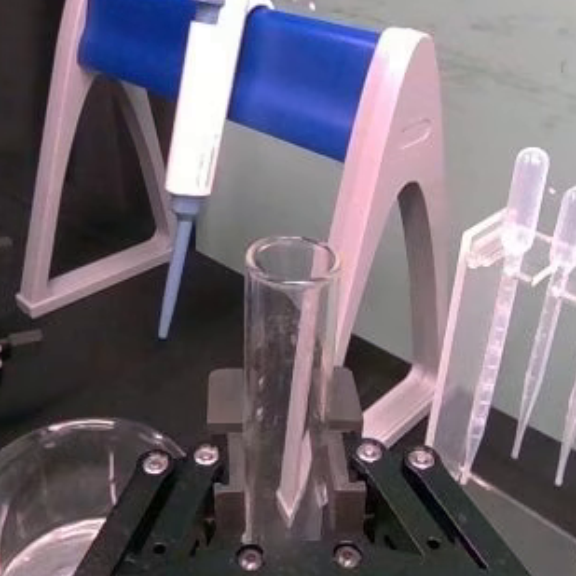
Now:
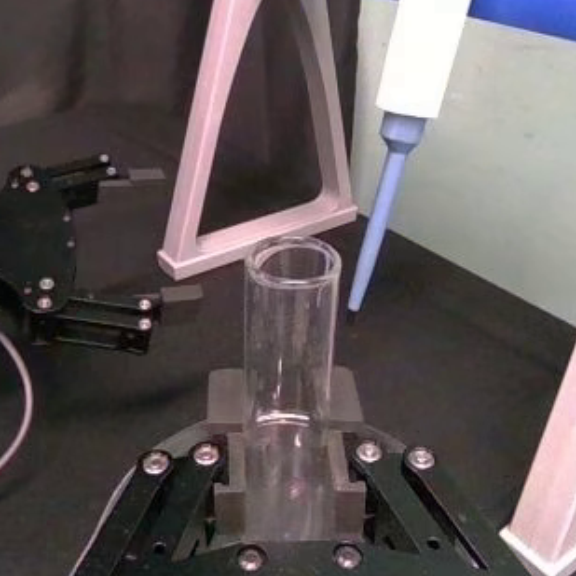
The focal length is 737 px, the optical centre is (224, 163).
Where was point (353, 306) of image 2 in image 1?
[162, 335]
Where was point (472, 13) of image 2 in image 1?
[231, 119]
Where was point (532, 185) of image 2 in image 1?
hidden
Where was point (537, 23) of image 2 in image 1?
[270, 129]
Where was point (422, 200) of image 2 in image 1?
[259, 220]
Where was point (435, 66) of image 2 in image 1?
[204, 159]
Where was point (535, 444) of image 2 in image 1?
hidden
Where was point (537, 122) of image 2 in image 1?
hidden
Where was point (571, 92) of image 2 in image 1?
hidden
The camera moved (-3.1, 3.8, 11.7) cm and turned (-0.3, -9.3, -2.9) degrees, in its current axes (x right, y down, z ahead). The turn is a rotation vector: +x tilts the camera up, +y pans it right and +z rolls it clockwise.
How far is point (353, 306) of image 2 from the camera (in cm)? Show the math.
Match in image 1: (162, 335)
Lens distortion: small
Without the rotation = (162, 335) rotated by (0.3, 9.3, 2.9) degrees = (273, 330)
Parallax in x = 273 − 353 = -80 px
Pixels from centre = 273 − 224 = 49 px
Depth = (focal length × move right − pixels from centre × move ahead) ÷ parallax = (737 × (-3.1) − 49 × 11.7) ÷ (-80) = (-2284.7 − 573.3) ÷ (-80) = -2858 ÷ (-80) = 35.7 cm
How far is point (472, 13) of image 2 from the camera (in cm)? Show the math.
Match in image 1: (231, 119)
Lens distortion: small
Without the rotation = (231, 119) rotated by (0.3, 9.3, 2.9) degrees = (354, 118)
Parallax in x = 354 − 472 = -118 px
Pixels from centre = 354 − 224 = 130 px
Depth = (focal length × move right − pixels from centre × move ahead) ÷ parallax = (737 × (-3.1) − 130 × 11.7) ÷ (-118) = (-2284.7 − 1521) ÷ (-118) = -3805.7 ÷ (-118) = 32.3 cm
